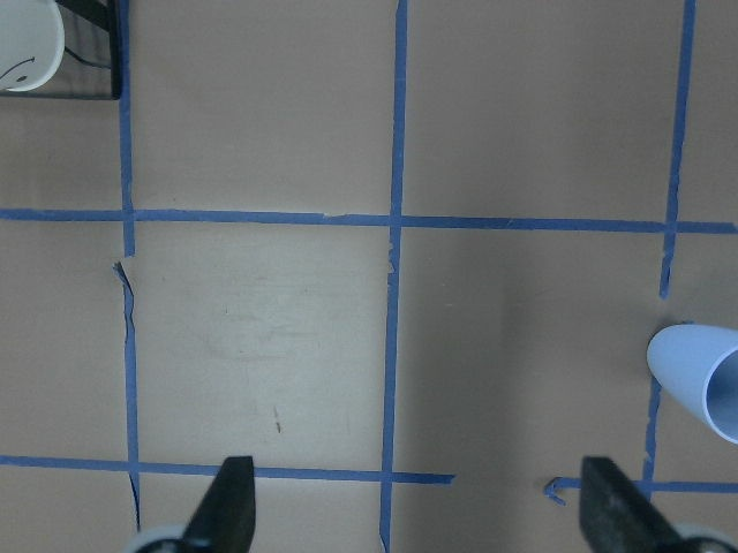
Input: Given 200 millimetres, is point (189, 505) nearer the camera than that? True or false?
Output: false
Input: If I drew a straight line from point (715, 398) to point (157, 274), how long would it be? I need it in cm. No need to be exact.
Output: Roughly 49 centimetres in a straight line.
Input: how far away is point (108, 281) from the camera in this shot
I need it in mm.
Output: I'd say 488 millimetres.
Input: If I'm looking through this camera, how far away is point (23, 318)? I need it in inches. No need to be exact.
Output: 19 inches from the camera.
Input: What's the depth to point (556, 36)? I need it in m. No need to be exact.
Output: It's roughly 0.45 metres from the lens.
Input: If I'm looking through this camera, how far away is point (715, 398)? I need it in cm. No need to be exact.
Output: I'd say 44 centimetres.
